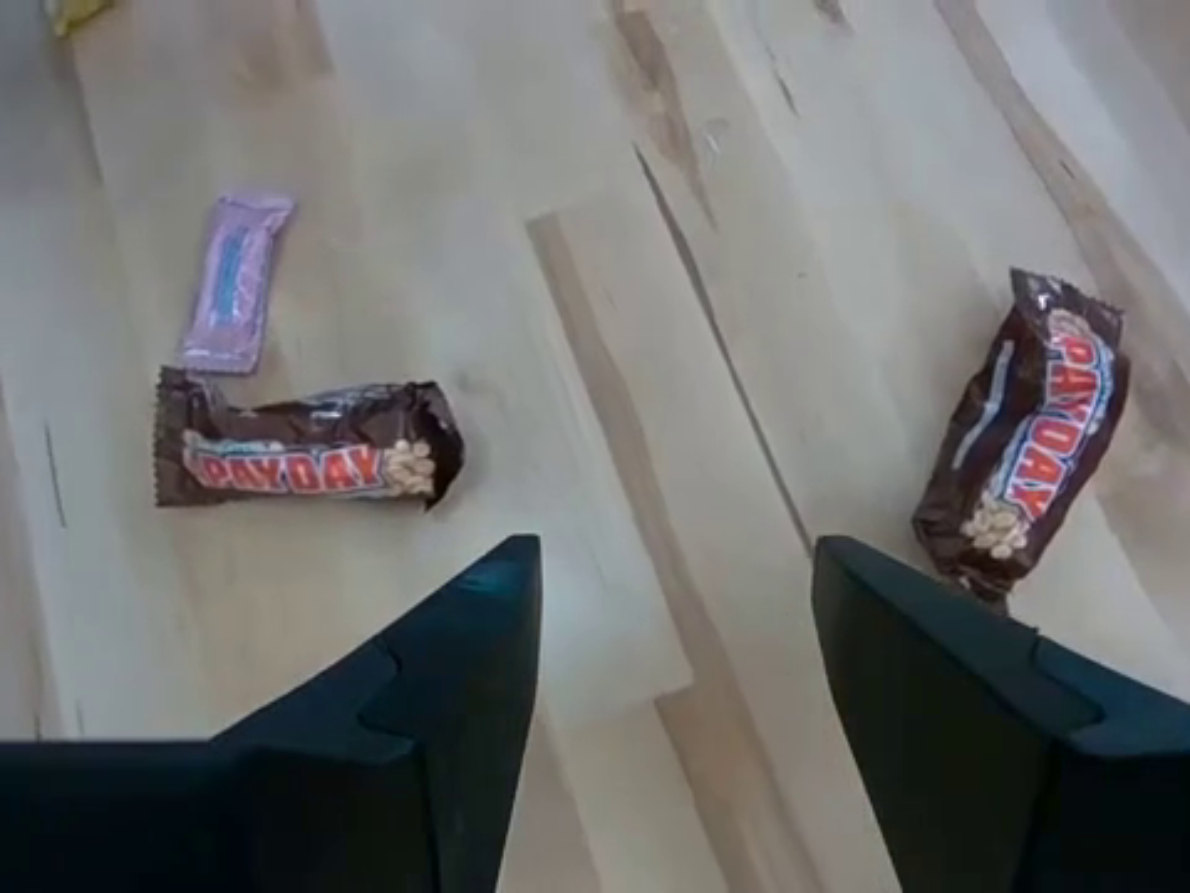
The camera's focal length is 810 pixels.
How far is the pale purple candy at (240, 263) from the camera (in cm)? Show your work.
Physical span ~ 6.2 cm
Endpoints: (215, 370), (258, 194)
Span in the image = sqrt((258 - 215)**2 + (370 - 194)**2) = 181 px
Depth = focal length * physical span / span in the image = 810 * 6.2 / 181 = 27.7 cm
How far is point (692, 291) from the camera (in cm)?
25.7
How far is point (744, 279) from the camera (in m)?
0.26
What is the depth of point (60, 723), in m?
0.23
